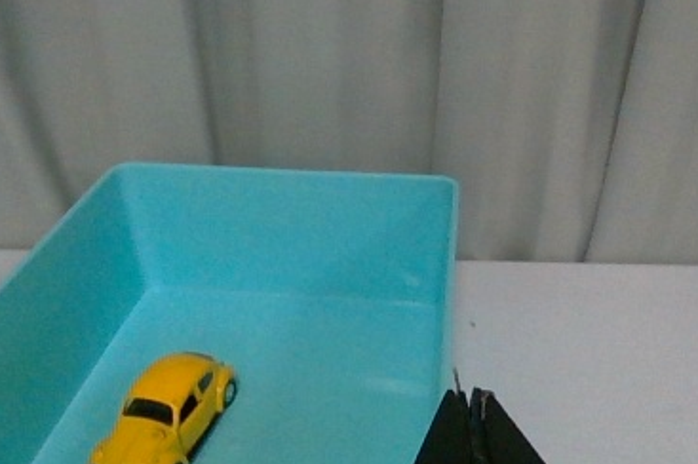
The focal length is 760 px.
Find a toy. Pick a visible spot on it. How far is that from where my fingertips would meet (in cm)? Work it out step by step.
Where the fingertips would meet: at (452, 395), depth ≈ 10.2 cm
Toy: at (181, 394), depth ≈ 41.1 cm
Ahead = object depth - fingertip depth = 41.1 - 10.2 = 30.9 cm
Right of the fingertips ≈ -11.9 cm
Down from the fingertips ≈ 6.5 cm
Distance = sqrt(ahead^2 + right^2 + down^2) = sqrt(30.9^2 + (-11.9)^2 + 6.5^2) = 33.7 cm
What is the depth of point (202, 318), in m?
0.540
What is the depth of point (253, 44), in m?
0.517
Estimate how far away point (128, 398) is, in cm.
41.1
